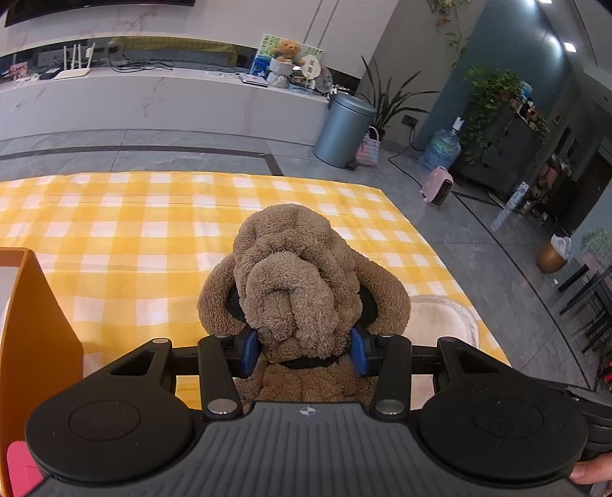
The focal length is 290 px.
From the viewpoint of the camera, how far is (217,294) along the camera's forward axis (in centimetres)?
12.9

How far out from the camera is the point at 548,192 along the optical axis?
11.198ft

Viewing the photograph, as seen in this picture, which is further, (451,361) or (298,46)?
(298,46)

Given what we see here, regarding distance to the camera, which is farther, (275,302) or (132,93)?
(132,93)

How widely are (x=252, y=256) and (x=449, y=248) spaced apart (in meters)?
1.458

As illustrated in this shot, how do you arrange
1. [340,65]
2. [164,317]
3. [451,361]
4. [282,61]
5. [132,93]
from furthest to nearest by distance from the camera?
[340,65] → [282,61] → [132,93] → [164,317] → [451,361]

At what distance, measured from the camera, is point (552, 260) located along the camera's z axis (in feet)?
5.544

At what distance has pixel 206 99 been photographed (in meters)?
1.210

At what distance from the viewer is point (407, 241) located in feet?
1.448

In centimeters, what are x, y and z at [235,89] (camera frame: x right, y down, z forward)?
(-35.8, -83.8, 122.2)

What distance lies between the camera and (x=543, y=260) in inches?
69.41

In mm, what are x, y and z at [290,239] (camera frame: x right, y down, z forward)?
(-7, -7, 121)

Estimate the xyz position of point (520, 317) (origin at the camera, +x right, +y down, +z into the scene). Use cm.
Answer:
(112.0, 32.1, 117.0)

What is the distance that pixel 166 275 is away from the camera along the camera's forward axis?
0.248 m

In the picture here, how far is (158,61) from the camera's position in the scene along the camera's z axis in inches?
44.63

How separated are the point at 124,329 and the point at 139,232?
11.8 centimetres

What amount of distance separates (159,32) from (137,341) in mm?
1618

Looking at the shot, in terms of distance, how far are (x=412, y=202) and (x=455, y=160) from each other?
3.842 ft

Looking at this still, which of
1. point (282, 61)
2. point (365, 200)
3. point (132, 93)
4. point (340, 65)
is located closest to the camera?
point (365, 200)

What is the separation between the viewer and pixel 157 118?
117.1 cm

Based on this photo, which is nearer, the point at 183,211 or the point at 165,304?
the point at 165,304

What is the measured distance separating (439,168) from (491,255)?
64.7 centimetres

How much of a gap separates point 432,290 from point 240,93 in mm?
1336
